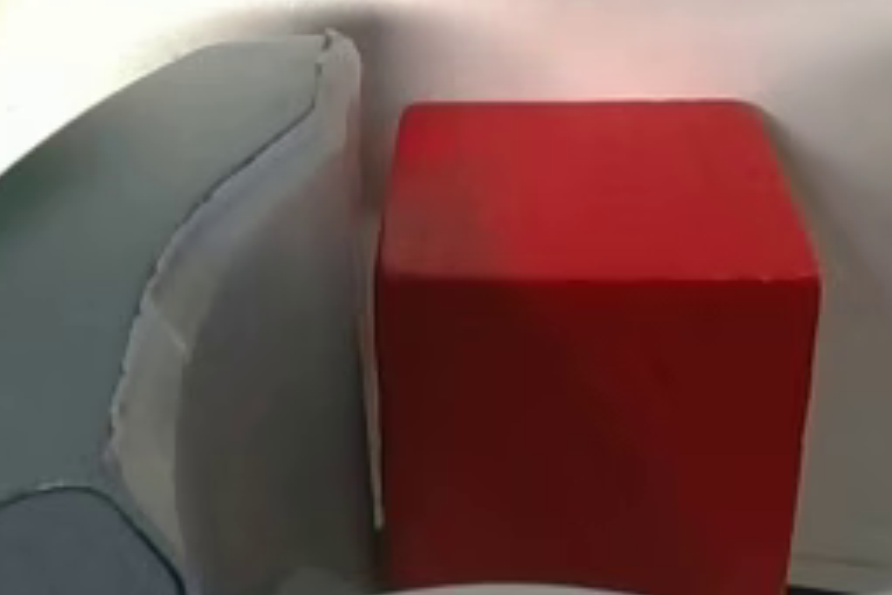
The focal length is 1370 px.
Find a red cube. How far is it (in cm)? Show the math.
Position in the image: (596, 351)
Opposite edges: (376, 353), (813, 353)
Size in pixels = 813 - 376 = 437 px
True size: about 3.9 cm
Distance from the camera = focal length * true size / size in pixels = 1370 * 3.9 / 437 = 12.2 cm
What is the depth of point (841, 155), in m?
0.157
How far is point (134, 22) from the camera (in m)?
0.160
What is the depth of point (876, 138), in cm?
15.6
